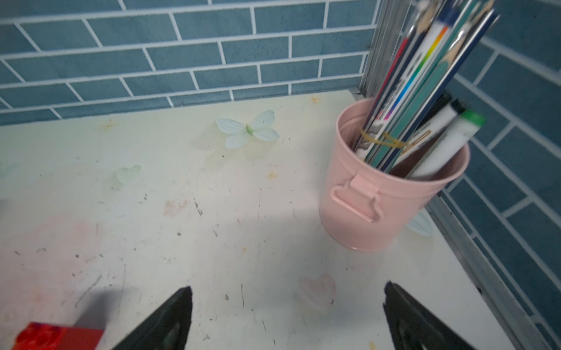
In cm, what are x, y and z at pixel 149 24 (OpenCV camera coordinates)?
(-21.9, -23.8, 32.2)

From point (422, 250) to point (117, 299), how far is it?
317 mm

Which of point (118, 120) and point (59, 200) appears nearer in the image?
point (59, 200)

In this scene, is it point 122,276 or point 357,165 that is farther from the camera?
point 122,276

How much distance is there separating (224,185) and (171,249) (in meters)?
0.097

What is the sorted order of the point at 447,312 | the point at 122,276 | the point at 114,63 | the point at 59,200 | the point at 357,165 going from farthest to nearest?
the point at 114,63
the point at 59,200
the point at 122,276
the point at 447,312
the point at 357,165

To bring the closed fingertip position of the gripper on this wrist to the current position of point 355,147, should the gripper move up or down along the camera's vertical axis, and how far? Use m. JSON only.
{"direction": "up", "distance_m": 0.080}

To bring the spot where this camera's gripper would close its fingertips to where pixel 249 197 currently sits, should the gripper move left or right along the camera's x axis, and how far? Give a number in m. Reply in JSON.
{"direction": "left", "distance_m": 0.045}

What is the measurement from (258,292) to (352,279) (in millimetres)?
96

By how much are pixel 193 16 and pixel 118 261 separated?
0.351 m

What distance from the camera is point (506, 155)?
0.716 feet

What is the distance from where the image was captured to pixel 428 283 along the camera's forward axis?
195mm

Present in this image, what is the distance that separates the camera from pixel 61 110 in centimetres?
41.5

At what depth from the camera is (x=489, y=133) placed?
9.19 inches

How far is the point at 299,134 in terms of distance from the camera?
33.9cm

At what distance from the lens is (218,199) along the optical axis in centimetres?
26.3

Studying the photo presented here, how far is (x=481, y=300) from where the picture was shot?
187 millimetres

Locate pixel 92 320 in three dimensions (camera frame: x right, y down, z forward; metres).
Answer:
(-0.179, 0.122, 0.185)

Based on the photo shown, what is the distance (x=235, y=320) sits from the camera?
0.182m

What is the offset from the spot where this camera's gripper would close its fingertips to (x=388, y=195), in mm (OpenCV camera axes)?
(79, -40, 55)

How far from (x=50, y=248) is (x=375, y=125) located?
0.370 metres

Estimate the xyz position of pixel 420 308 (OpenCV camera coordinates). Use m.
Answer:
(0.052, 0.045, 0.074)

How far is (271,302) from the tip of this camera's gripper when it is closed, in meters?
0.112

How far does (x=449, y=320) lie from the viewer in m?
0.177

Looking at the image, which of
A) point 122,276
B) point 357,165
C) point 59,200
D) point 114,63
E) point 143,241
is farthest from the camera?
point 114,63

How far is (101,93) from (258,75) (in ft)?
1.051

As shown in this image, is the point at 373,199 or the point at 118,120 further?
the point at 118,120
